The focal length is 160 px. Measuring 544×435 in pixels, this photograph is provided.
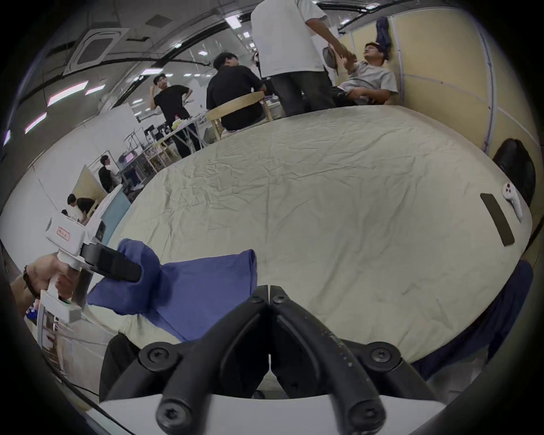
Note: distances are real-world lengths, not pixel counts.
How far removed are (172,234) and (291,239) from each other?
358 millimetres

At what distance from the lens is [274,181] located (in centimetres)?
43.0

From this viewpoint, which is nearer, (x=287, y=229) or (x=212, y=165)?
(x=287, y=229)

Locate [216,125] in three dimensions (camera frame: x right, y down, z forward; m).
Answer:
(-0.535, -0.896, 1.331)

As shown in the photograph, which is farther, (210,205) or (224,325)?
(210,205)

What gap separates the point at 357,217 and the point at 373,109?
889 millimetres

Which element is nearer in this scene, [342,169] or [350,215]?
[350,215]

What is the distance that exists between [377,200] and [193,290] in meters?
0.406

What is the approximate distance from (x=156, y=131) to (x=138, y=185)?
12.480 ft

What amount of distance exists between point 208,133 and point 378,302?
232.7cm

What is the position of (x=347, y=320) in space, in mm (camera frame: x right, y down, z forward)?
(100, 136, 171)

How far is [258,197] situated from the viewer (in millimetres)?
404

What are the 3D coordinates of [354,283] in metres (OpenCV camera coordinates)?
(0.118, 0.095, 0.200)

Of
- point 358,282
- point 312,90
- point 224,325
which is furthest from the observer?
point 312,90

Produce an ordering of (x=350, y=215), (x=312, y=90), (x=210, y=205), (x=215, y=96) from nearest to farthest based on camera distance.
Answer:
(x=350, y=215) < (x=210, y=205) < (x=312, y=90) < (x=215, y=96)

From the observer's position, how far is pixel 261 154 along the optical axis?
582 millimetres

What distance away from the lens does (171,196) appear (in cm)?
61.4

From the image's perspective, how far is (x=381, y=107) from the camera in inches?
28.48

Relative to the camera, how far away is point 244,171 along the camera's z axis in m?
0.530

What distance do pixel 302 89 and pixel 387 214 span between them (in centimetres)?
103.4

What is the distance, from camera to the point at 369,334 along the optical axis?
0.480ft

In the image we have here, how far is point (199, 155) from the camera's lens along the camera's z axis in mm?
921

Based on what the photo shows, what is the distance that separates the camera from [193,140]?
182.0 centimetres
